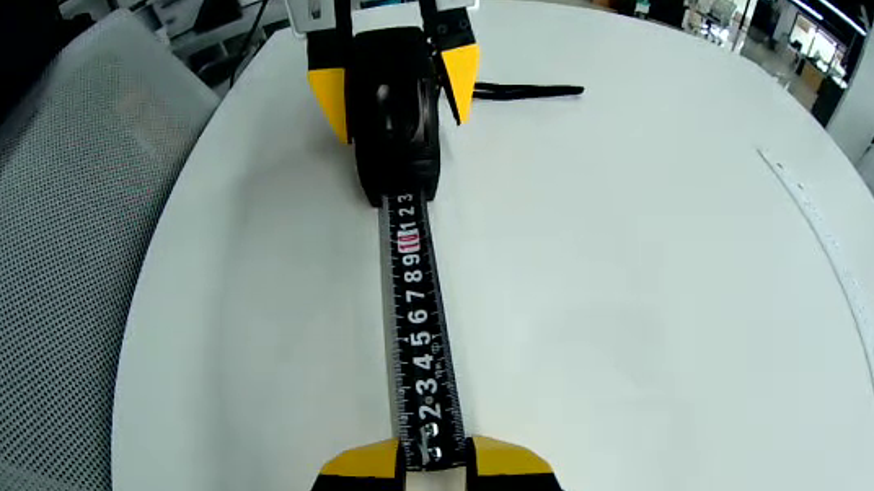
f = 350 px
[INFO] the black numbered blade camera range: 11.6cm
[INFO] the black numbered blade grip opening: 2.2cm
